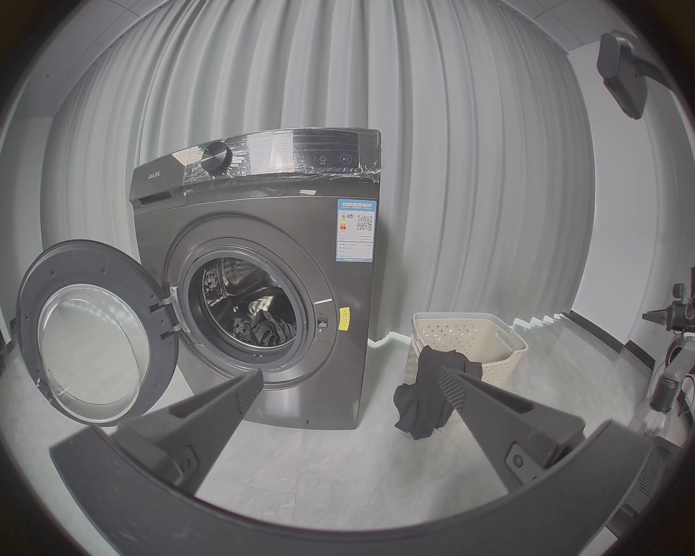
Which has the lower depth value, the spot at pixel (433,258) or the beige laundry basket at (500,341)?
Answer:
The beige laundry basket at (500,341)
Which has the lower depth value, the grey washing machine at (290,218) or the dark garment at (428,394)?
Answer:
The grey washing machine
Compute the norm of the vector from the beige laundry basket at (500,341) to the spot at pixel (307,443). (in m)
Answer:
Approximately 0.804 m
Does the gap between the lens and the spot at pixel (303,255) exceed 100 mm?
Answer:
Yes
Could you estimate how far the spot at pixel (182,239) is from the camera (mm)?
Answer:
Approximately 327 mm
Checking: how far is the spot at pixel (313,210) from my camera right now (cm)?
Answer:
Approximately 31.4 cm
